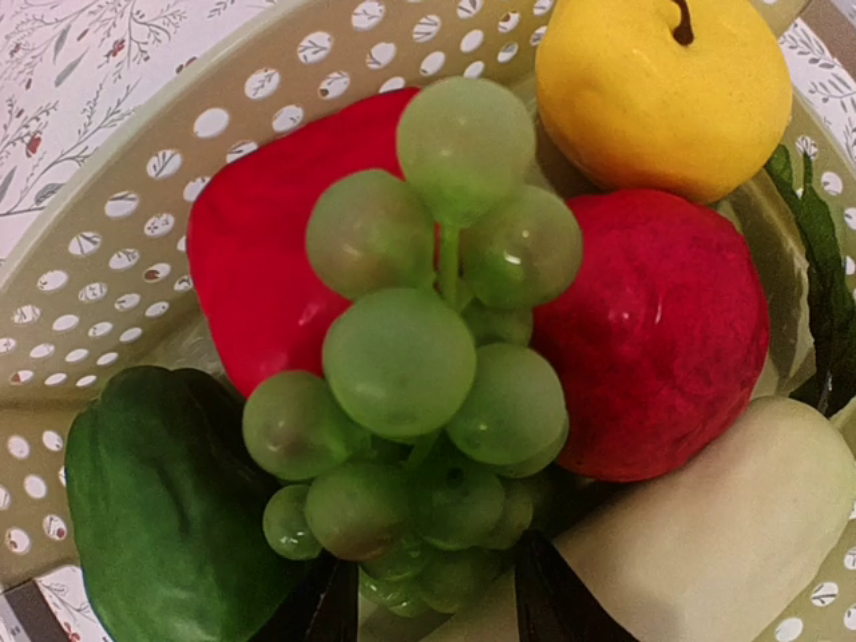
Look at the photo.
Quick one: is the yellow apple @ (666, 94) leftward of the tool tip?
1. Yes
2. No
2
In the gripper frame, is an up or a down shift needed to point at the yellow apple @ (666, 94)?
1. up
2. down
1
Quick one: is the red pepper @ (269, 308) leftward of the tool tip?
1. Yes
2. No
1
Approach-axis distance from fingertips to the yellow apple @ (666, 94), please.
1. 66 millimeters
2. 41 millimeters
2
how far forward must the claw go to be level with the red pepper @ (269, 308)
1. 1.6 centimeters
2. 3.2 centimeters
1
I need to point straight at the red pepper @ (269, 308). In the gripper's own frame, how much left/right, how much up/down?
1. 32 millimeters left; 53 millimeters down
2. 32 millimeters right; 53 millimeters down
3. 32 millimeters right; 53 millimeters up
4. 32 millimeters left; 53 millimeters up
4
